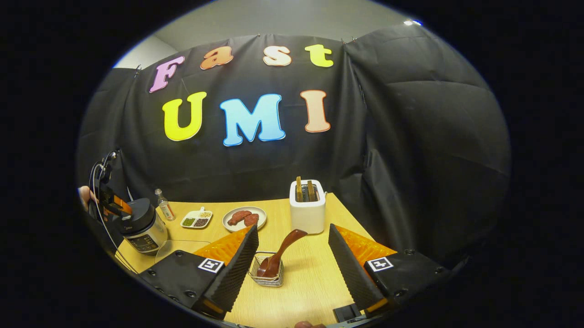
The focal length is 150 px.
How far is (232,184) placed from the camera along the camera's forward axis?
0.85 meters

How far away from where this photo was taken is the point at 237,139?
0.79 m

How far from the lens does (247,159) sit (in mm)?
831

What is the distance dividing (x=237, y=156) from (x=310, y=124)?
486 mm

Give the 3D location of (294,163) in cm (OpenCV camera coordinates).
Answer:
(1.4, -3.3, 89.4)

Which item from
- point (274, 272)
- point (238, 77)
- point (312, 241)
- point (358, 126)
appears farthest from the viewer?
point (358, 126)

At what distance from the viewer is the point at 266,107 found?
77.3 cm

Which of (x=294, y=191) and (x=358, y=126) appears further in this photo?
(x=358, y=126)

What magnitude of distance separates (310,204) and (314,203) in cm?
1.3

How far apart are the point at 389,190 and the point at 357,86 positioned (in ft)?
2.73

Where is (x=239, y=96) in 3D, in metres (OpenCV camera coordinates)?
(-0.310, -0.476, 0.726)

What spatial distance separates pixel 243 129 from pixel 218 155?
0.23m

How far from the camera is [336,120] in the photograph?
0.88m

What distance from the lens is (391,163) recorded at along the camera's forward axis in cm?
72.9

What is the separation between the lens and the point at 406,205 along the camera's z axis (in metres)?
0.61

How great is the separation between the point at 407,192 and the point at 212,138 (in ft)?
3.81

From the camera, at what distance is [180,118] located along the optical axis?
2.189 ft

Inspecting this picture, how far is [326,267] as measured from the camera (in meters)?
0.32

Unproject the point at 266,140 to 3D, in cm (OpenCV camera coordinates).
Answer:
(-14.7, -18.4, 82.5)

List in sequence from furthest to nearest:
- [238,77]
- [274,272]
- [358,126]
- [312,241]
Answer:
[358,126], [238,77], [312,241], [274,272]

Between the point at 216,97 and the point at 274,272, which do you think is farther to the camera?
the point at 216,97

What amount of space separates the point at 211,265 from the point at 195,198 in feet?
3.24

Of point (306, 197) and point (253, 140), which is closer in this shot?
point (306, 197)
